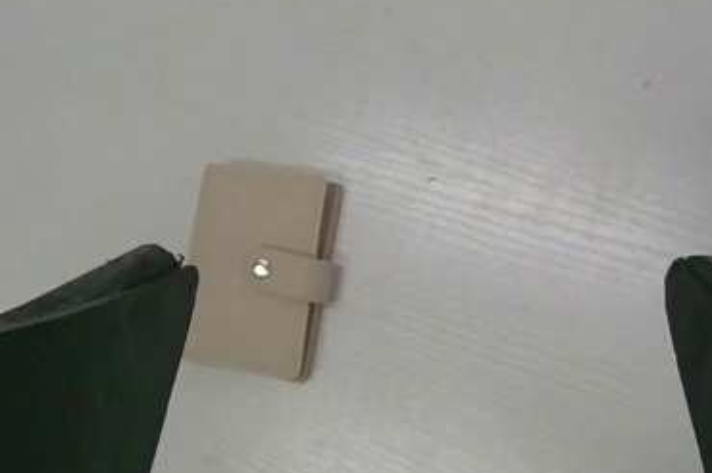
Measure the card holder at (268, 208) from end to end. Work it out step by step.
Actual size ~ 10.7 cm
Edges: (245, 370), (279, 167)
Size in pixels = sqrt((279 - 245)**2 + (370 - 167)**2) = 206 px
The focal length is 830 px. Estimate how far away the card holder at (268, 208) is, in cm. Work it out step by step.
Distance = focal length * actual size / size in pixels = 830 * 10.7 / 206 = 43.1 cm
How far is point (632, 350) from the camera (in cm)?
38.3
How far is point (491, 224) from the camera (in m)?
0.41
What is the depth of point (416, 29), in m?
0.45
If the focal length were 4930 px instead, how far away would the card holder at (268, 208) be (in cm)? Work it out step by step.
Distance = focal length * actual size / size in pixels = 4930 * 10.7 / 206 = 256.1 cm
